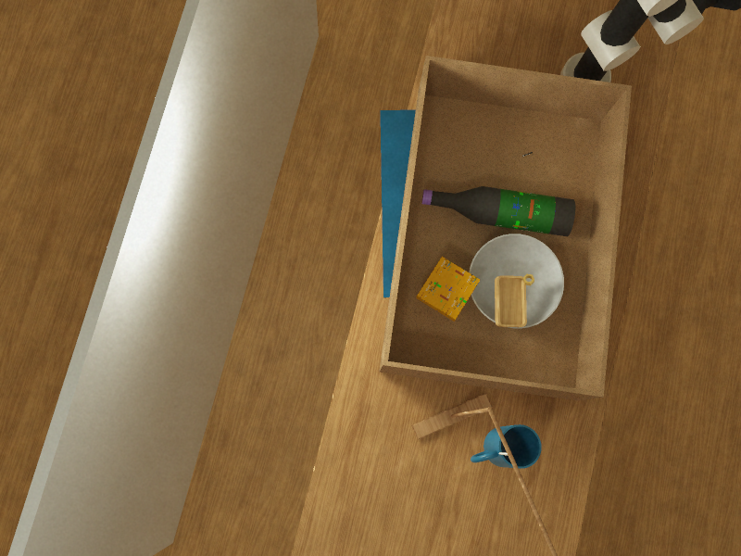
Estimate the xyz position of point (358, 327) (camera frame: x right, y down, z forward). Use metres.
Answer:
(-0.023, 0.099, 1.702)

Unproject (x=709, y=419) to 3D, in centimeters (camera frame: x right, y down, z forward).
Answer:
(100.9, 42.1, 252.7)

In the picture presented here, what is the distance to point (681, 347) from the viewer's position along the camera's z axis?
256.4cm

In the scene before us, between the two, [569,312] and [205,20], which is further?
[569,312]

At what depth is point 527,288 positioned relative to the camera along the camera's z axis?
5.641ft

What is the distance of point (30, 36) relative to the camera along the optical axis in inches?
105.60

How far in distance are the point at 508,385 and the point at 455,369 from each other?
16.1 centimetres

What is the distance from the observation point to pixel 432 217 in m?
1.745

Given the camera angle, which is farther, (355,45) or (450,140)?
(355,45)

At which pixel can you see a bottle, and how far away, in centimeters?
(508,208), 167.5 centimeters

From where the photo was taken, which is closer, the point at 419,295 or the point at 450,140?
the point at 419,295

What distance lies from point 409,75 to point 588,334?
4.350ft

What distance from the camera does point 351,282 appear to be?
8.432 feet

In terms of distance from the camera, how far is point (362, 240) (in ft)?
8.512

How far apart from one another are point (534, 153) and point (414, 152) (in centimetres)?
32.0

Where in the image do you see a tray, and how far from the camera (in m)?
(510, 301), 1.650 m

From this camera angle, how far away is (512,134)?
1.783 meters

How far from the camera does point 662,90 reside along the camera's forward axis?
1814mm

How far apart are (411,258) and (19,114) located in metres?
1.555
